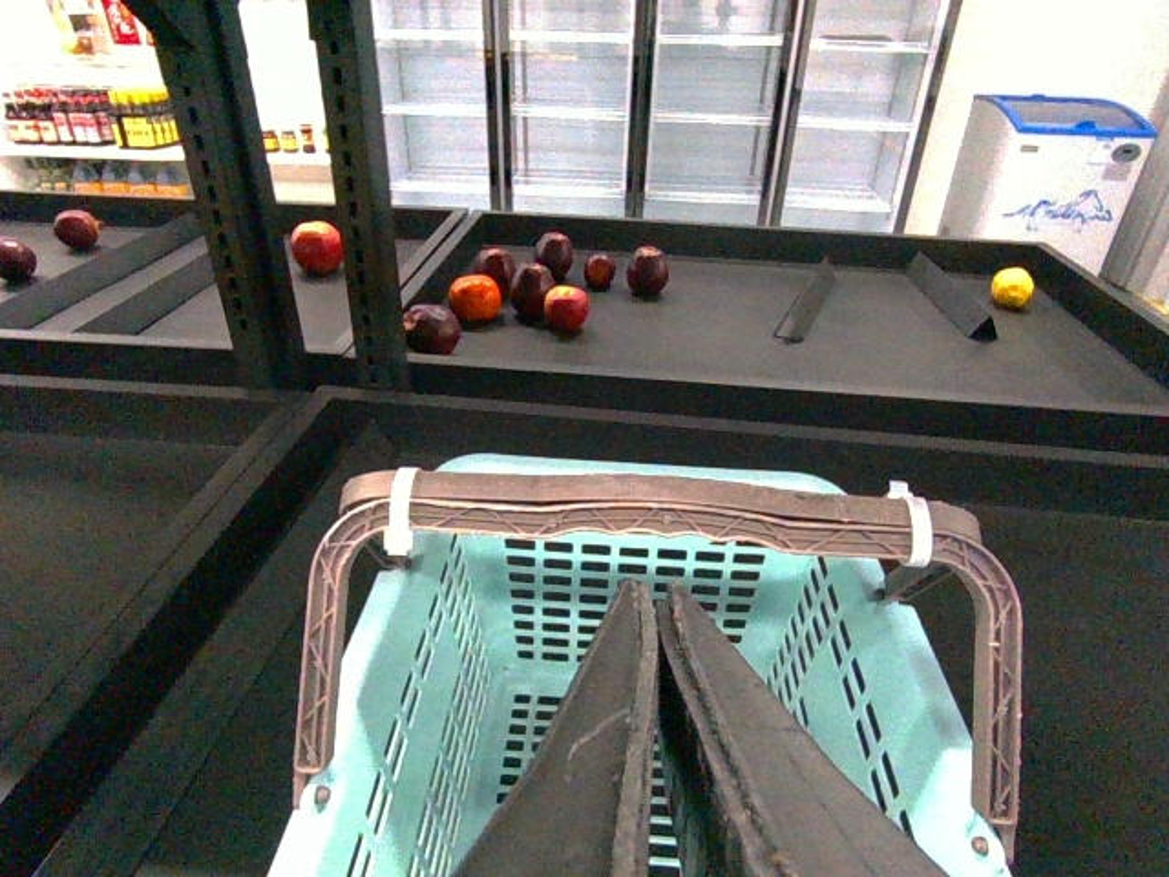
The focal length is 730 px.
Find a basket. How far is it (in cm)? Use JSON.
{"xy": [464, 649], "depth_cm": 50.2}
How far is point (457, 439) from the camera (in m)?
0.855
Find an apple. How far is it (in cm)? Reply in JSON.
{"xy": [567, 302], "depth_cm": 119.3}
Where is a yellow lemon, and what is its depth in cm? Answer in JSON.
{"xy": [1012, 287], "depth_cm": 132.0}
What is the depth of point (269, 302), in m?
0.852
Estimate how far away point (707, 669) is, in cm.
7.9
